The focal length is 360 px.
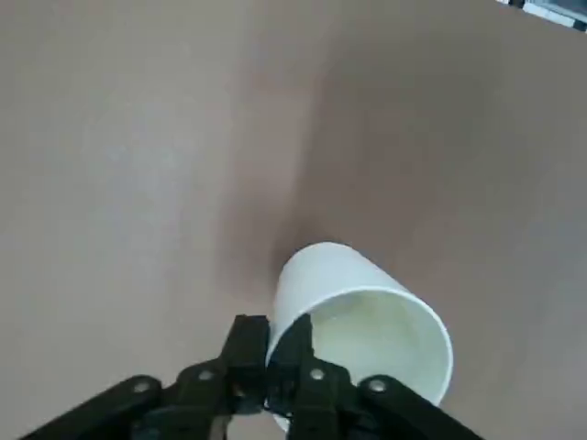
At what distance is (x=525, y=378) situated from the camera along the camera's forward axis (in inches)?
10.02

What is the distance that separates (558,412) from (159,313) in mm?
298

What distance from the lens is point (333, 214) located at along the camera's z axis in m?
0.210

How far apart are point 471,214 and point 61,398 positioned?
288 millimetres

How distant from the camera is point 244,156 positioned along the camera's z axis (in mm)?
197

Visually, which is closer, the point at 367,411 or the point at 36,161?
the point at 367,411

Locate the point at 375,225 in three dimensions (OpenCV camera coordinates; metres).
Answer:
(0.048, 0.001, 0.214)

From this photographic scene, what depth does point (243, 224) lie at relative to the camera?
20.8cm

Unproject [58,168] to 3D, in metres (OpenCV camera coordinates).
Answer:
(-0.130, -0.030, 0.191)

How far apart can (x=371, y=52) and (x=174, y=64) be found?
10.3 centimetres

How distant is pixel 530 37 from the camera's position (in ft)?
0.627

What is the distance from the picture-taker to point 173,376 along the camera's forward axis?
23.2 centimetres

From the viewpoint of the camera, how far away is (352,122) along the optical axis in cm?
19.7

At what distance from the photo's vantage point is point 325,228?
0.212 m

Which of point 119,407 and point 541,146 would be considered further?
point 541,146

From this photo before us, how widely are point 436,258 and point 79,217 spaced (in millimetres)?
214

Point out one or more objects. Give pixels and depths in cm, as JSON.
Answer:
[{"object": "white cup", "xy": [362, 322], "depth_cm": 20.1}]

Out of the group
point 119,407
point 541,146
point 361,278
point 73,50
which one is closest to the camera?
point 119,407
